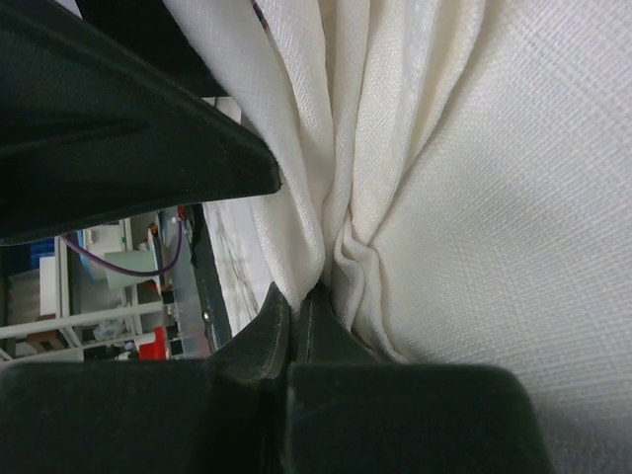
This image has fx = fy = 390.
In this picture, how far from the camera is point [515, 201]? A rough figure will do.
Around 7 centimeters.

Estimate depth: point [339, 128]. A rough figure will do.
Around 11 centimeters.

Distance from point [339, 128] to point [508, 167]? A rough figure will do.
Around 5 centimeters.

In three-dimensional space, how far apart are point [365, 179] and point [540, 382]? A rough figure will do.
Around 6 centimeters.

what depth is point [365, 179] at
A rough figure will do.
Around 11 centimeters.

